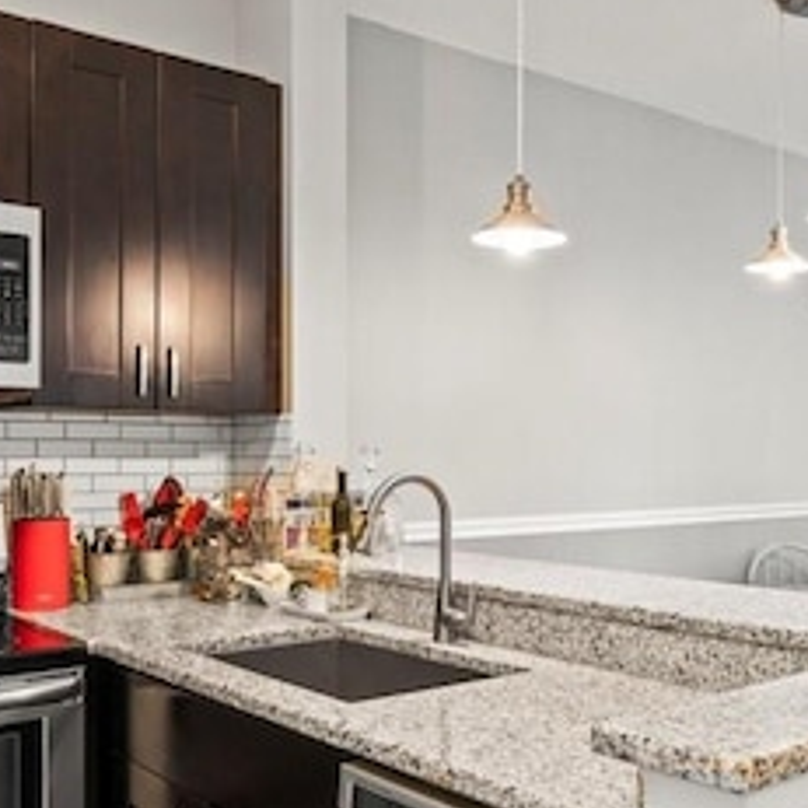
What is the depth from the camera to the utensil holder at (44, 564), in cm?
293.8
